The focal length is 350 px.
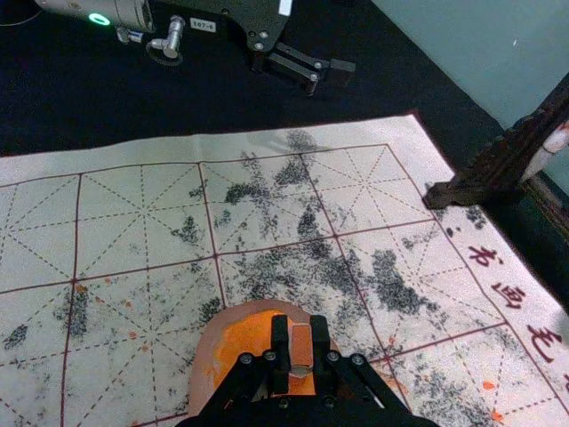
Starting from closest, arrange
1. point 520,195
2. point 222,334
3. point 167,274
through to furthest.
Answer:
1. point 222,334
2. point 167,274
3. point 520,195

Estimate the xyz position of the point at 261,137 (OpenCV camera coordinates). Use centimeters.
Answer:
(-2.1, -7.7, 35.3)

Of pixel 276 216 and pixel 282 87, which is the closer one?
pixel 276 216

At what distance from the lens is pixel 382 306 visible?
0.25m

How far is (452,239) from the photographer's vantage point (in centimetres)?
30.0

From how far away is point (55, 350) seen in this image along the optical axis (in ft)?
0.70

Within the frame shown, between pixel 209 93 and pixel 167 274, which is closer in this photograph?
pixel 167 274

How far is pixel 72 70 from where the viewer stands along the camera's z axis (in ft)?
1.26

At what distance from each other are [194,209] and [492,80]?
0.38 meters

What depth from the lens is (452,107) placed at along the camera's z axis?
42.4cm

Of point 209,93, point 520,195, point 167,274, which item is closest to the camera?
point 167,274

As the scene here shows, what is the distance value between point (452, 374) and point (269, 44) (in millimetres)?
250

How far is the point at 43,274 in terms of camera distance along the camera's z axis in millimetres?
241

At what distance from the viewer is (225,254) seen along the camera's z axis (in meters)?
0.27

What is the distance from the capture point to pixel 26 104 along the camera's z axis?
0.34 meters

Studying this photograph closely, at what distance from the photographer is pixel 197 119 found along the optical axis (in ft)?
1.17

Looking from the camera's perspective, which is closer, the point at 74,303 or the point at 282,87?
the point at 74,303

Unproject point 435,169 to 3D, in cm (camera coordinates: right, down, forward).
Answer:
(15.4, -4.4, 35.2)

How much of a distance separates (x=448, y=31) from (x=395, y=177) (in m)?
0.27

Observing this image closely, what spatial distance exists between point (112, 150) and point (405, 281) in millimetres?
277

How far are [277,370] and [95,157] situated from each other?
26.2 cm

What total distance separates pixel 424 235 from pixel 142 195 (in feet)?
0.79

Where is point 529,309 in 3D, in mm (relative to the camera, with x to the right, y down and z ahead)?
(189, 73, 265)
